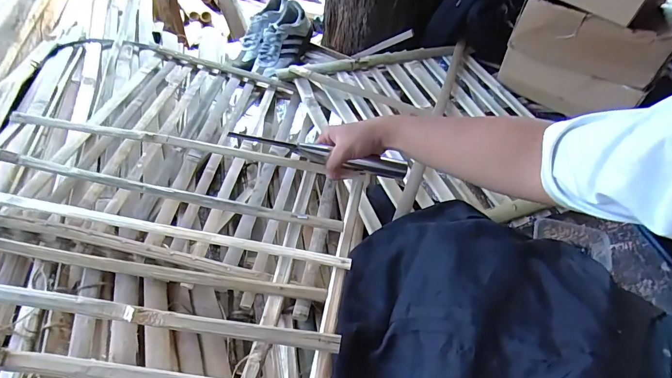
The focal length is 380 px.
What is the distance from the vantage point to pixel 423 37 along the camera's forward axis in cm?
94.0

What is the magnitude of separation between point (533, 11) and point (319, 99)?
459 mm

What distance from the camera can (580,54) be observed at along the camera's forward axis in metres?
0.78

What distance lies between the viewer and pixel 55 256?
45.0 centimetres

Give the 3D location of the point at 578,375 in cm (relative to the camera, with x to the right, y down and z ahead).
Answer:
(21.9, 16.9, 34.8)

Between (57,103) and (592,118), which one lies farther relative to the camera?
(57,103)

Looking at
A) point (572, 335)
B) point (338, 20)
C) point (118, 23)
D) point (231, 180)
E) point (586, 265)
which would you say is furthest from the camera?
point (338, 20)

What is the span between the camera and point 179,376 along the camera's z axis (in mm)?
377

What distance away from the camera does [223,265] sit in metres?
0.52

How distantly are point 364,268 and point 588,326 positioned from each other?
0.25m

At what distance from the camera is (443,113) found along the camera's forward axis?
0.82m

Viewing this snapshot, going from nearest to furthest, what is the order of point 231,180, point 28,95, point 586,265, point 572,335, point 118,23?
point 572,335 < point 586,265 < point 231,180 < point 28,95 < point 118,23

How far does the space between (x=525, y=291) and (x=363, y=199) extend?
280 mm

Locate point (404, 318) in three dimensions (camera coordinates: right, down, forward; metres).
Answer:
(0.077, 0.148, 0.434)

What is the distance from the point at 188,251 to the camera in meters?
0.53

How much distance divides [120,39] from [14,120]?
37.9cm

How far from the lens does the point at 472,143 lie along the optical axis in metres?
0.48

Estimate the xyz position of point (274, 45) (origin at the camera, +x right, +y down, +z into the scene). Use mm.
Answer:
(-158, -363, 973)

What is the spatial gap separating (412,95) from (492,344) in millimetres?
608

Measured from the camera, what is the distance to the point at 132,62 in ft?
2.63

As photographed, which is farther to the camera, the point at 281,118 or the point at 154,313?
the point at 281,118

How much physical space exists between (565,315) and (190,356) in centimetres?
43.6

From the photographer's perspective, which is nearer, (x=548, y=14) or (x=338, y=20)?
(x=548, y=14)
